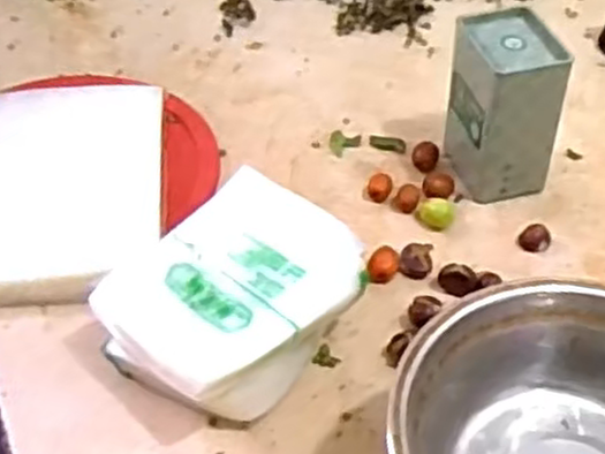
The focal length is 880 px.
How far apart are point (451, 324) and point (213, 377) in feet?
0.440

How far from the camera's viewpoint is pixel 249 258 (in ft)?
1.786

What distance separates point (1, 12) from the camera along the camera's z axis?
2.800ft

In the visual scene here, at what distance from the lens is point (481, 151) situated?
2.117 feet

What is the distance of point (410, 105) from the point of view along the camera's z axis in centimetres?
76.1

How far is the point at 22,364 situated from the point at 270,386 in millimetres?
163

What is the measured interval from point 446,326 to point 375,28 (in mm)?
470

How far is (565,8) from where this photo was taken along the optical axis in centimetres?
89.3

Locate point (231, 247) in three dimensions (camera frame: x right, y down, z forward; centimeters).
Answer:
(-4.4, 1.3, 55.0)

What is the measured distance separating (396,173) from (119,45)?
0.304 metres

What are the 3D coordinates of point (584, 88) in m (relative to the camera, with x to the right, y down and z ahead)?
(0.256, -0.126, 0.793)

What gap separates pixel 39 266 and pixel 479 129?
1.055ft

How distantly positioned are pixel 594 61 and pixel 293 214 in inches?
15.74

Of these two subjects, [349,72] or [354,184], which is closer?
[354,184]

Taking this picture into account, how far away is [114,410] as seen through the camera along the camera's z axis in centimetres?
53.2

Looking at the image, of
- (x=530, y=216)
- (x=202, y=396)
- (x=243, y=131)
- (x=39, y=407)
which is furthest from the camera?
(x=243, y=131)

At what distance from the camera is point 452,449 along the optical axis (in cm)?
45.3

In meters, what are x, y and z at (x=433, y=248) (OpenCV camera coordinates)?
(0.095, 0.015, 0.632)

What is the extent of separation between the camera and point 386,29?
0.852 meters

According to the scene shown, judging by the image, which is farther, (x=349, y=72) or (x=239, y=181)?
(x=349, y=72)

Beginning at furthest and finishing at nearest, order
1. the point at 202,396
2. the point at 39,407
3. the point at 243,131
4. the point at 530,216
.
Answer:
the point at 243,131 → the point at 530,216 → the point at 39,407 → the point at 202,396

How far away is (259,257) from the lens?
21.50 inches
